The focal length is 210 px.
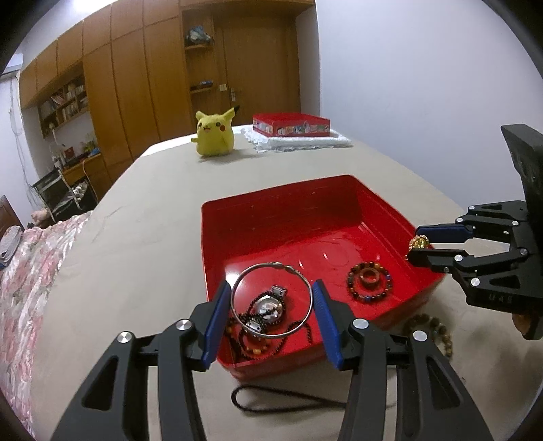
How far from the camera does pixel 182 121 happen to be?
5.535ft

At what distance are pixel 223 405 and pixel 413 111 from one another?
1.413 m

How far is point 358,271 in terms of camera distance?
0.253 metres

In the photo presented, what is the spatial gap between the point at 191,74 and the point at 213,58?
27.8 centimetres

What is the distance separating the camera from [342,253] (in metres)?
0.286

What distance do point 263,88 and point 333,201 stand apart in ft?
8.350

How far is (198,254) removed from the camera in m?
0.297

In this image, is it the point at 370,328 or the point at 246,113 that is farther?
the point at 246,113

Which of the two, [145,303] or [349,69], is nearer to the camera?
[145,303]

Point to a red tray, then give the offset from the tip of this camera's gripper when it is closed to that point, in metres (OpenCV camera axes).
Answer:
(281, 217), offset (0.016, -0.057, 0.204)

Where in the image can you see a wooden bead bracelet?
(431, 325)

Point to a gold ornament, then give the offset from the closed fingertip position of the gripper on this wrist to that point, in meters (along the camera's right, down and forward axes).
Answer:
(419, 243), offset (0.136, -0.024, 0.026)

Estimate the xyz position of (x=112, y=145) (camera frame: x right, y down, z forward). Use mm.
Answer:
(-1665, -891, 1566)

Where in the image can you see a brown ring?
(369, 279)

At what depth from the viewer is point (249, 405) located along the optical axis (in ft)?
0.464

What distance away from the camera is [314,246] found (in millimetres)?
301

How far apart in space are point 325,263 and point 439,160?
3.504ft

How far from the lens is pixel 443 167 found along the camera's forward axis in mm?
785

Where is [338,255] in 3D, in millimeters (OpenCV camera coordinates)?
(94, 35, 284)

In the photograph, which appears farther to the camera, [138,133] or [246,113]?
[246,113]

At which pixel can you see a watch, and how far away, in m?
(271, 305), 0.216 m

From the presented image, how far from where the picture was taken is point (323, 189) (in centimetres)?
32.9

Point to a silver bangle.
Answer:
[271, 267]
